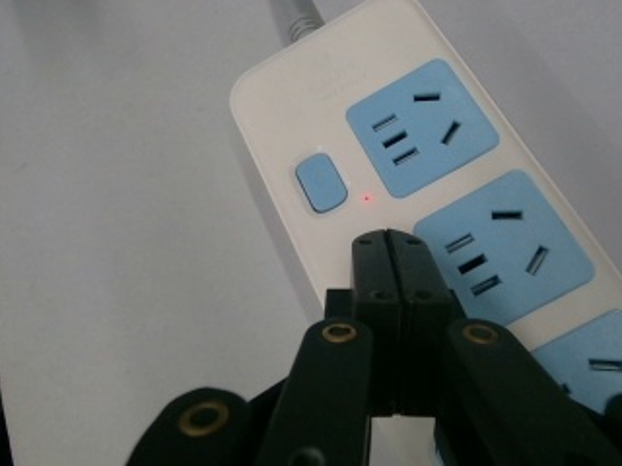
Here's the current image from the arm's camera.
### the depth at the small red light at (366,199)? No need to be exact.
0.12 metres.

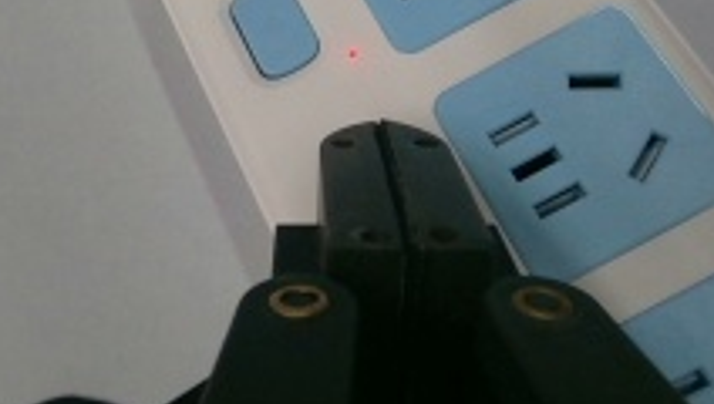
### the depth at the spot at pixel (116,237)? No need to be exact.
0.15 metres.

